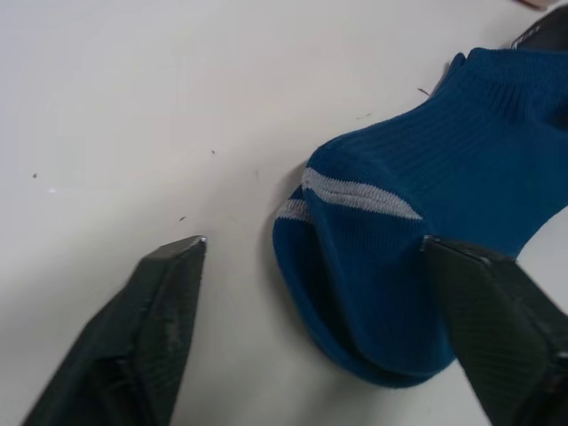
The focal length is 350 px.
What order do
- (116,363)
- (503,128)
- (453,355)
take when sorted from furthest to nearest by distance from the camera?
(503,128) > (453,355) > (116,363)

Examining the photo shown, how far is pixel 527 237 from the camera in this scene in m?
0.125

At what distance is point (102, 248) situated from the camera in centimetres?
10.2

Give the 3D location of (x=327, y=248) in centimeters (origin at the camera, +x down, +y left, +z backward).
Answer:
(1.0, -1.2, -9.1)

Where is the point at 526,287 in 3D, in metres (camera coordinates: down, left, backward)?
(0.014, -0.044, -0.063)

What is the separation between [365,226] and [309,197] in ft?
0.057

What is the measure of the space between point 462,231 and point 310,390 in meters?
0.070

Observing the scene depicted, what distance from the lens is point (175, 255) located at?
75 mm

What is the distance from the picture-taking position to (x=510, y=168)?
0.138 m

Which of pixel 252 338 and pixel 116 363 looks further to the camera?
pixel 252 338

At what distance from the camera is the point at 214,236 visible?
0.368ft

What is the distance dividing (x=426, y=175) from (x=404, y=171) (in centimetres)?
1.1

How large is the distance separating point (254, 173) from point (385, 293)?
63mm

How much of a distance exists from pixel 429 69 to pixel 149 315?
200 millimetres

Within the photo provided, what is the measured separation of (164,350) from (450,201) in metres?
0.101

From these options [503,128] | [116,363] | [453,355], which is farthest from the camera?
[503,128]

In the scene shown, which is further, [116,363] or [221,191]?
[221,191]

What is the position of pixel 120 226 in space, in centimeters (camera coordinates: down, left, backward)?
(0.5, 4.9, -10.6)

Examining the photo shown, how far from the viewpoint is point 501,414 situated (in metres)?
0.063

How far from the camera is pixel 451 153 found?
0.435ft

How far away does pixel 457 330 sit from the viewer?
0.077m

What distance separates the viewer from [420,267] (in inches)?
3.73

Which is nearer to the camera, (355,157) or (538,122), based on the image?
(355,157)
